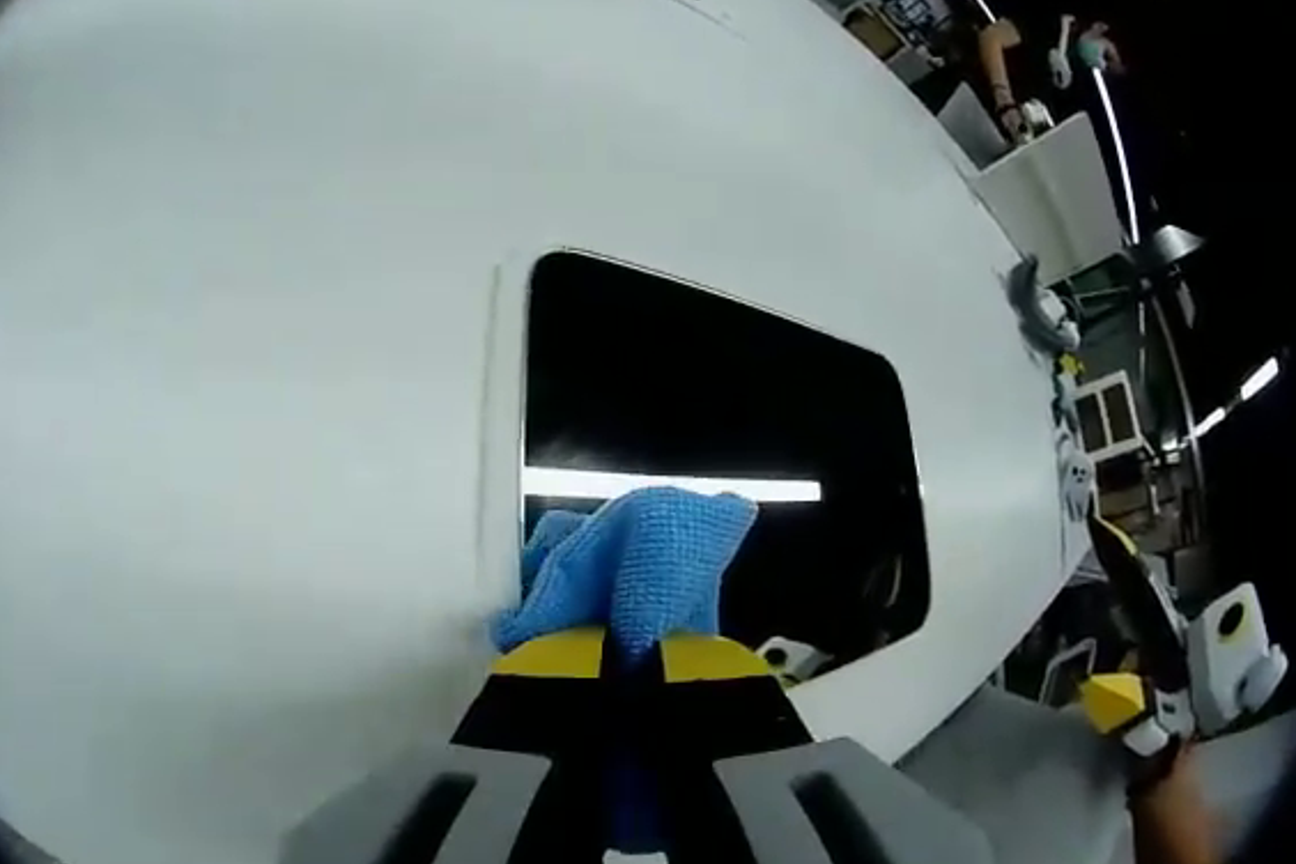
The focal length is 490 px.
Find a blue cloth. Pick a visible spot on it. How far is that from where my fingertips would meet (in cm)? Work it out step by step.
Where the fingertips would meet: at (610, 623), depth ≈ 12.4 cm
Blue cloth: at (635, 566), depth ≈ 11.5 cm
Forward = object depth − fingertip depth = 11.5 − 12.4 = -0.9 cm
Right of the fingertips ≈ 0.6 cm
Down from the fingertips ≈ -1.9 cm
Total distance = √(forward² + right² + down²) = √((-0.9)² + 0.6² + (-1.9)²) = 2.2 cm
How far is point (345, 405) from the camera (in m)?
0.120
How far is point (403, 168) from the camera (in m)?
0.145
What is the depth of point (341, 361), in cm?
12.2
